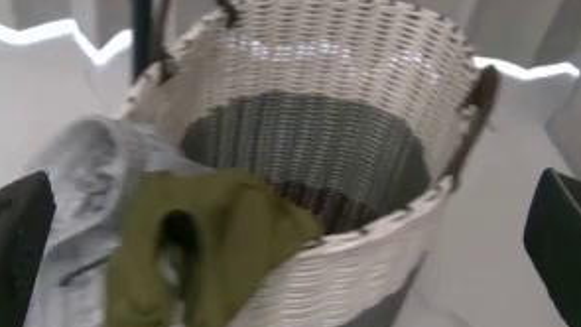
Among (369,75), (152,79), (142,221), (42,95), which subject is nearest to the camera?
(142,221)

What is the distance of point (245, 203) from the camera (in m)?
0.434

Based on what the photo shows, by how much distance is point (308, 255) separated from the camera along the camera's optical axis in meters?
0.493

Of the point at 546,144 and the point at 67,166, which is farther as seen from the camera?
the point at 546,144

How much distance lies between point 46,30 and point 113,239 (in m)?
1.084

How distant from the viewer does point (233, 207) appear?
423mm

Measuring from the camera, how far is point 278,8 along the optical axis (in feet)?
2.567

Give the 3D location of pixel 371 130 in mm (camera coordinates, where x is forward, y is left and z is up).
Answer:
(926, -113, 45)

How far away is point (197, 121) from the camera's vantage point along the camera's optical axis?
798 mm

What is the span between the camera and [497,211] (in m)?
1.260

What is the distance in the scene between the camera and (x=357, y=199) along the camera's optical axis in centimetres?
98.3

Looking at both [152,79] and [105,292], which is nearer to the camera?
[105,292]

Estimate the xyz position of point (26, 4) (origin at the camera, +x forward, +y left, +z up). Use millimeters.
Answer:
(1357, 574, 343)

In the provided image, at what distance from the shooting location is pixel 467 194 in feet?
4.193

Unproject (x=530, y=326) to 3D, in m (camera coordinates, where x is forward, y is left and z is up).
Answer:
(1.067, -0.397, -0.272)

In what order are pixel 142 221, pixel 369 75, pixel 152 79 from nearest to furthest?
pixel 142 221 < pixel 152 79 < pixel 369 75

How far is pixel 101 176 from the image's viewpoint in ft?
1.516

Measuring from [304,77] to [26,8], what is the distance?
801mm

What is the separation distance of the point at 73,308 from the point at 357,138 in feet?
1.814

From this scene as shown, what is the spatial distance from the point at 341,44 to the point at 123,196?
1.586ft

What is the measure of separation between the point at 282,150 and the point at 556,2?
868mm

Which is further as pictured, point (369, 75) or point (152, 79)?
point (369, 75)

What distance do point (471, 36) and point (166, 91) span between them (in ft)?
3.318
